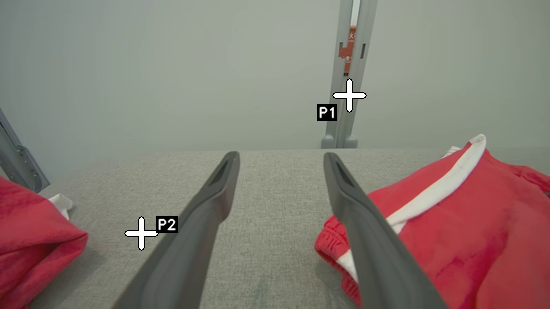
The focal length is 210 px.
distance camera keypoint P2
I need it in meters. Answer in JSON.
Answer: {"estimate_m": 0.198}
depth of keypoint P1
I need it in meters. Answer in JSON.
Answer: {"estimate_m": 0.586}
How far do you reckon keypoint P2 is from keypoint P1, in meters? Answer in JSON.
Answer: {"estimate_m": 0.562}
